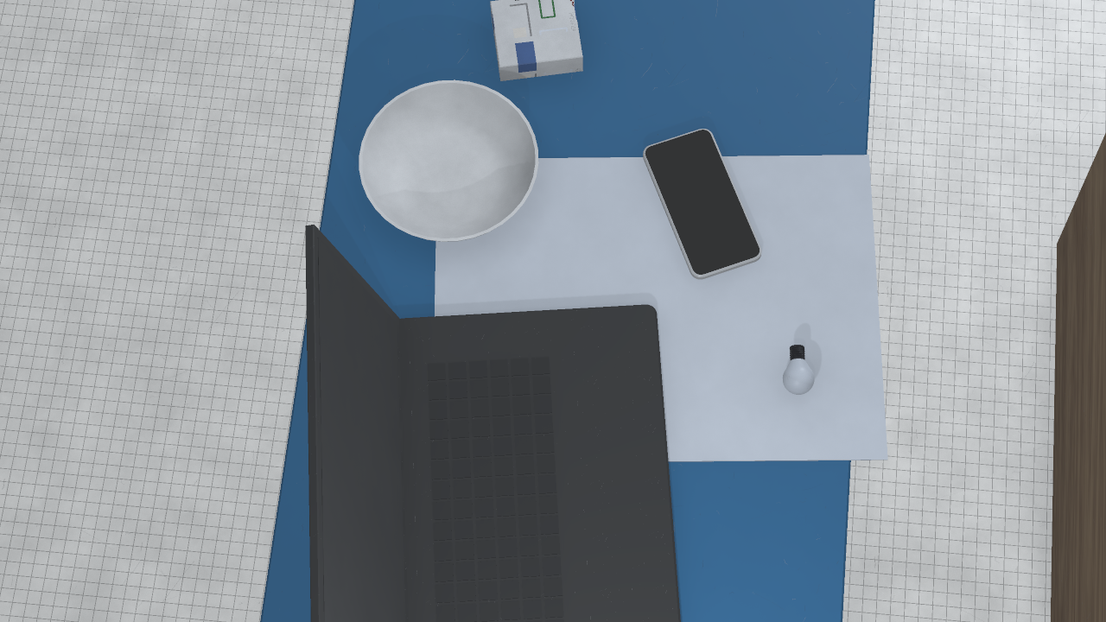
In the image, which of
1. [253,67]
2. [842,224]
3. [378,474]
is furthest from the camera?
[253,67]

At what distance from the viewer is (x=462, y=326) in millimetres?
2137

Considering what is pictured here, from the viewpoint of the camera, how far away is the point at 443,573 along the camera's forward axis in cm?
204.5

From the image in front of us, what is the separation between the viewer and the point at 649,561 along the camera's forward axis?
2.047 metres

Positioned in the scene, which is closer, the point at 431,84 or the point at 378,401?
the point at 378,401

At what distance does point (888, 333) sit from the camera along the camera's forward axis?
299.7cm

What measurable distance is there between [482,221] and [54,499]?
0.993m

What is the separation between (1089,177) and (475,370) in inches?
41.09

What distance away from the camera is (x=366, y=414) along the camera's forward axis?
6.574ft

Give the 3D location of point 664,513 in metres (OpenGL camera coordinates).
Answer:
(0.099, -0.180, -2.064)

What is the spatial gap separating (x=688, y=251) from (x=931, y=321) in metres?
0.914

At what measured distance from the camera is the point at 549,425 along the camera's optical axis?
2.097 metres

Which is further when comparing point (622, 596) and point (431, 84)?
point (431, 84)

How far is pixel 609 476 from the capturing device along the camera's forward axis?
81.82 inches

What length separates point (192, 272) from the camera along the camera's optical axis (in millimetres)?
3047

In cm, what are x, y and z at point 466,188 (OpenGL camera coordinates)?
(-8.2, 11.6, -220.0)

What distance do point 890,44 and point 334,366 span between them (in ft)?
4.716
